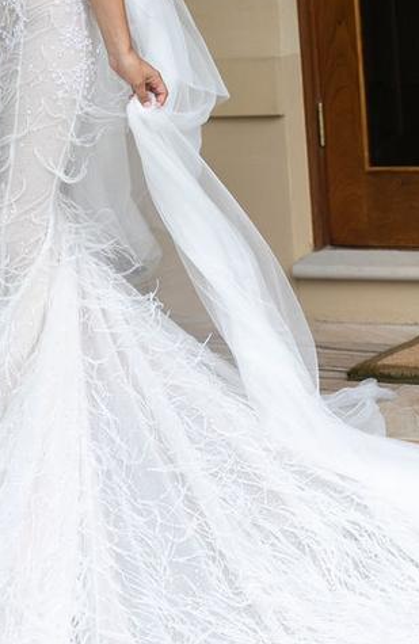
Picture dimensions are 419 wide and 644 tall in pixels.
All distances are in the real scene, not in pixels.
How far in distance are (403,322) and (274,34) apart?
0.99m

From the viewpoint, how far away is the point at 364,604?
3.36 meters

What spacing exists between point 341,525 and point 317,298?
86.9 inches

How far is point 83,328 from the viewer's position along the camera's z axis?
3.69m

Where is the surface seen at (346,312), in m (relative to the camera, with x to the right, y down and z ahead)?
(0.43, -0.03, 5.64)

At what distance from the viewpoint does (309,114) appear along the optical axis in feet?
18.6

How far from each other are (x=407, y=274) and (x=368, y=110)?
564mm

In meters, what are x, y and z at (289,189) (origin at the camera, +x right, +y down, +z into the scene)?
(0.25, -0.42, 5.69)

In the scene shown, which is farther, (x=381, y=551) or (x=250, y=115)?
(x=250, y=115)

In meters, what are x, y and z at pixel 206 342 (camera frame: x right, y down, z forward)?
(-0.01, 0.04, 3.79)

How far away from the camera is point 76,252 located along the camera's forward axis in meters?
3.73

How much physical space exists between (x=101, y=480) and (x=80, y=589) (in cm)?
25

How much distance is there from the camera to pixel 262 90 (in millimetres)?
5629

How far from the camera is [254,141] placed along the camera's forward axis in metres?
5.71

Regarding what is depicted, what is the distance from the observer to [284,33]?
18.4ft

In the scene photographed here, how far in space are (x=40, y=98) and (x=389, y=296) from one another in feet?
6.96

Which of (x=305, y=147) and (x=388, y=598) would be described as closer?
(x=388, y=598)

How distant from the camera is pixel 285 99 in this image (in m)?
5.63

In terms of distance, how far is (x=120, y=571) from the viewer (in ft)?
11.1

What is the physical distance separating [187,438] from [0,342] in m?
0.45
